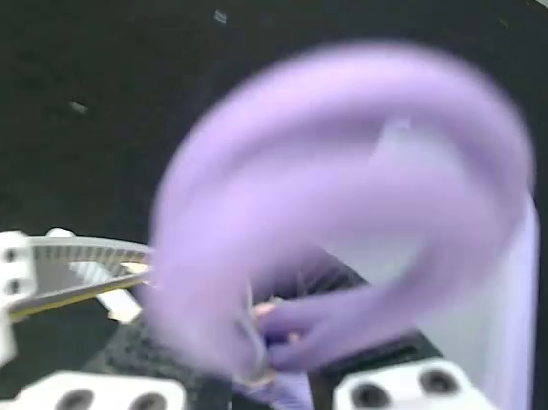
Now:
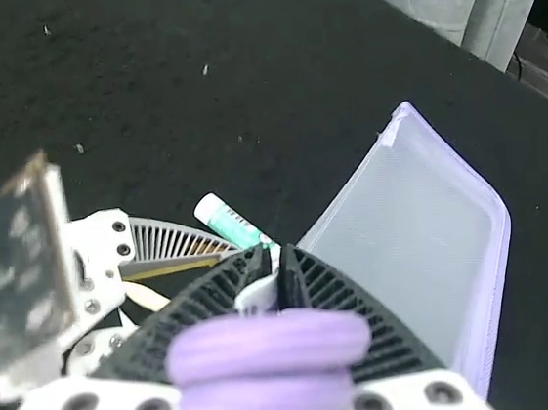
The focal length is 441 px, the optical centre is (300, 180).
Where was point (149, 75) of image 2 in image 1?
[156, 26]
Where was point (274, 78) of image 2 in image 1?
[297, 29]
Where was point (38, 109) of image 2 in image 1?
[33, 67]
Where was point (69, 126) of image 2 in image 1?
[68, 86]
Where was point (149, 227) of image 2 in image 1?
moved
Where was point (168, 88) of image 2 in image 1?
[177, 41]
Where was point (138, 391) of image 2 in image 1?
on the gripper
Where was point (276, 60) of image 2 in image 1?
[301, 6]
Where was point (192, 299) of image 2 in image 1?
on the gripper
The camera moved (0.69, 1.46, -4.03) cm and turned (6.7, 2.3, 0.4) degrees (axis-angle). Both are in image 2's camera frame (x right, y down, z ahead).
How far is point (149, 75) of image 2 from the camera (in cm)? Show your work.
Same point in image 1: (156, 26)
Lens distortion: small
Corrected for the turn = (156, 26) rotated by (-6.7, -2.3, -0.4) degrees = (140, 81)
Disparity in x = 140 − 149 = -9 px, too small to triangulate
Depth by eye ≈ 37.5 cm
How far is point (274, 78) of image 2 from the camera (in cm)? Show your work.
Same point in image 1: (297, 29)
Lens distortion: small
Corrected for the turn = (297, 29) rotated by (-6.7, -2.3, -0.4) degrees = (279, 85)
Disparity in y = 85 − 78 = 7 px, too small to triangulate
Depth by eye ≈ 38.6 cm
